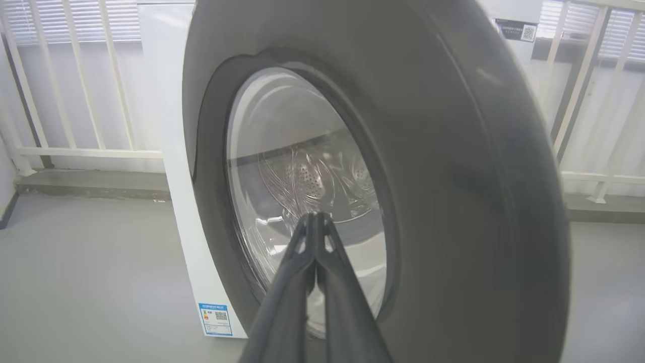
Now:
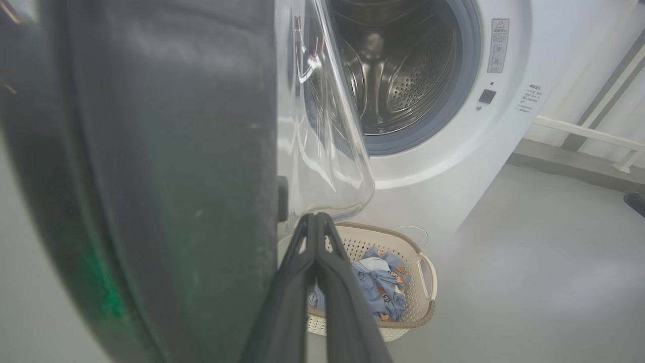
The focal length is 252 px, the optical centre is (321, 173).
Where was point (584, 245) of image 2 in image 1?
[593, 292]
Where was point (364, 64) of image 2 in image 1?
[325, 152]
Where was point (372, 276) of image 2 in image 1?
out of view
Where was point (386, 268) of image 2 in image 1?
out of view
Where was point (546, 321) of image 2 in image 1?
out of view
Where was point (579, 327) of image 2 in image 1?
out of view
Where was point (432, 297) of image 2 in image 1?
out of view
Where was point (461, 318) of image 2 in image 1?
out of view
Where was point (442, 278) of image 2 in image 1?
out of view
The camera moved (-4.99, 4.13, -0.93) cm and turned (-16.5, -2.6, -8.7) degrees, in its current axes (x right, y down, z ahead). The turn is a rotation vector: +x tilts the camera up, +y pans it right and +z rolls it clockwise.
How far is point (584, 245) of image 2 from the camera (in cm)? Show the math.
Same point in image 1: (593, 292)
Lens distortion: too large to triangulate
Estimated depth ≈ 80.6 cm
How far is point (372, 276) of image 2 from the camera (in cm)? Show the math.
Same point in image 1: out of view, so can't triangulate
Estimated depth ≈ 53.4 cm
